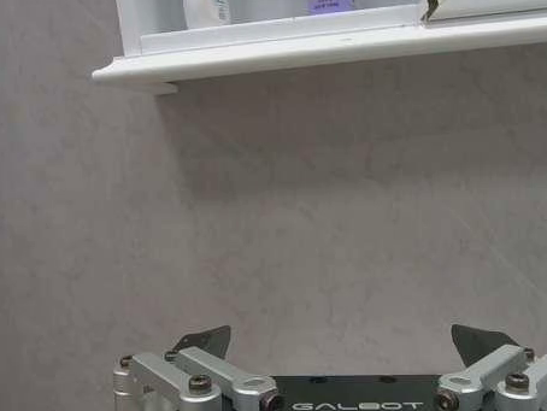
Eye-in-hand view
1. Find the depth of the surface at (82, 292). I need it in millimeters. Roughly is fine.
It's about 599 millimeters away.
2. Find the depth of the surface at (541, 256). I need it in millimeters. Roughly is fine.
It's about 502 millimeters away.
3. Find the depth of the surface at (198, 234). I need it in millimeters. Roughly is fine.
It's about 563 millimeters away.
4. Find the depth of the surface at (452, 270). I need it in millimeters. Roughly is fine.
It's about 521 millimeters away.
